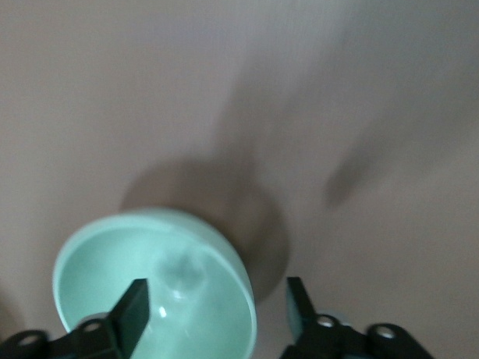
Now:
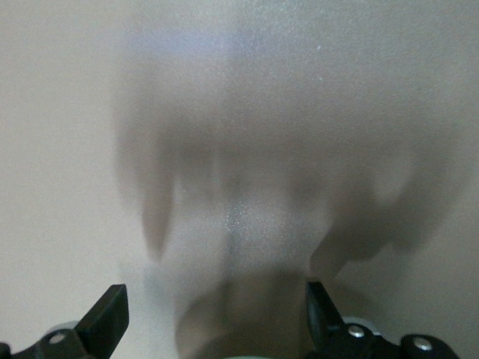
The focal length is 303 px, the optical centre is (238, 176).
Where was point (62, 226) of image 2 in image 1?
[61, 77]
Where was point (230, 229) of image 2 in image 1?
[193, 112]
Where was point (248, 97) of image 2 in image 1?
[234, 13]
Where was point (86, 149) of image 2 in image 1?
[103, 18]
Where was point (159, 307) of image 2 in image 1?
[119, 167]
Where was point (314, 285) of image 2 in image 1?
on the gripper
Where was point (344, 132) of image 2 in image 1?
[291, 57]
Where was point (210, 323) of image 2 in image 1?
[155, 190]
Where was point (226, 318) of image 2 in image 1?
[170, 187]
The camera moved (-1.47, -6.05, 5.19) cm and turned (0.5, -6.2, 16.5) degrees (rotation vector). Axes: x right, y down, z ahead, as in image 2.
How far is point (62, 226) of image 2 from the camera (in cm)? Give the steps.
Match in image 1: (61, 77)
Lens distortion: small
Corrected for the turn = (61, 77) rotated by (-0.5, 6.2, -16.5) degrees = (84, 132)
Shift in y = 132 - 226 = -94 px
Pixels from centre = 132 - 176 = -44 px
Depth = (focal length * move down - pixels from centre * move ahead) / shift = (303 * (-6.05) - (-44) * 5.19) / (-94) = (-1833.15 - (-228.36)) / (-94) = -1604.79 / (-94) = 17.1 cm
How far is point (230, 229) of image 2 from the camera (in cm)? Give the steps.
Match in image 1: (193, 112)
Lens distortion: small
Corrected for the turn = (193, 112) rotated by (-0.5, 6.2, -16.5) degrees = (210, 126)
Shift in y = 126 - 229 = -103 px
Pixels from centre = 126 - 176 = -50 px
Depth = (focal length * move down - pixels from centre * move ahead) / shift = (303 * (-6.05) - (-50) * 5.19) / (-103) = (-1833.15 - (-259.5)) / (-103) = -1573.65 / (-103) = 15.3 cm
